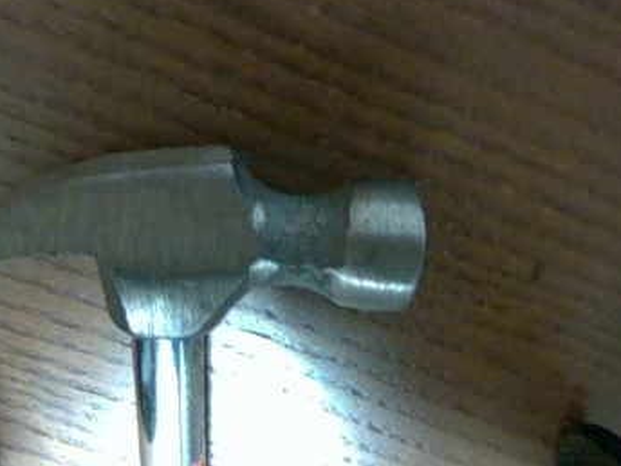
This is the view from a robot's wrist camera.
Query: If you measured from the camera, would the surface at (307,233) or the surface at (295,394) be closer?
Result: The surface at (307,233).
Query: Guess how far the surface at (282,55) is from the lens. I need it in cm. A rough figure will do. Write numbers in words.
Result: Eight centimetres.
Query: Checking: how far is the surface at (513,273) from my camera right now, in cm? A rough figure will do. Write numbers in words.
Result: Nine centimetres.
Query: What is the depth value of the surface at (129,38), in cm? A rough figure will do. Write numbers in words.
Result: Seven centimetres.
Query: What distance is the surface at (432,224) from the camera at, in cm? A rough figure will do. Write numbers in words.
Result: Nine centimetres.
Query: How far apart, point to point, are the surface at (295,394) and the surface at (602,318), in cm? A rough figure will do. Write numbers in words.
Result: Five centimetres.
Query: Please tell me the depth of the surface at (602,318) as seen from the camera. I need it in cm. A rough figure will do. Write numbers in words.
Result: Nine centimetres.
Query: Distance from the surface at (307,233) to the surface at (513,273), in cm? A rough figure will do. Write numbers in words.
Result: Four centimetres.
